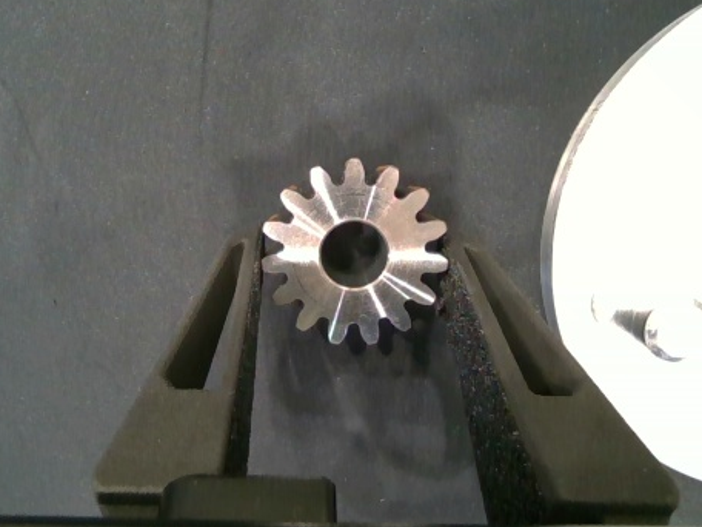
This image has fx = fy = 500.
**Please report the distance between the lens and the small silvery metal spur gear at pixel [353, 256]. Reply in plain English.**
In camera coordinates, the small silvery metal spur gear at pixel [353, 256] has a depth of 5.0 in.

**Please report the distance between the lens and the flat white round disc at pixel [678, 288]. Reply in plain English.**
In camera coordinates, the flat white round disc at pixel [678, 288] has a depth of 5.3 in.

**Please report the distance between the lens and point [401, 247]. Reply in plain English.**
In camera coordinates, point [401, 247] has a depth of 4.7 in.

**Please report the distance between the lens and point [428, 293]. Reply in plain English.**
In camera coordinates, point [428, 293] has a depth of 4.9 in.

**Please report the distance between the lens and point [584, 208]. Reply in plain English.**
In camera coordinates, point [584, 208] has a depth of 5.1 in.

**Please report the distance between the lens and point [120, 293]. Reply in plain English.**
In camera coordinates, point [120, 293] has a depth of 5.4 in.

